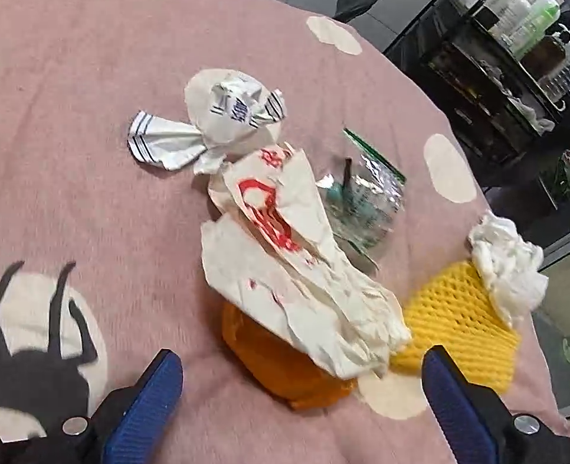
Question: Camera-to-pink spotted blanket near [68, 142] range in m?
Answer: 0.15 m

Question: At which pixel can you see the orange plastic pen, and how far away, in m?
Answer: There isn't an orange plastic pen in this view.

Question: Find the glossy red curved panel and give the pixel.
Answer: I don't see the glossy red curved panel anywhere in the frame.

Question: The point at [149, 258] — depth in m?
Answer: 0.15 m

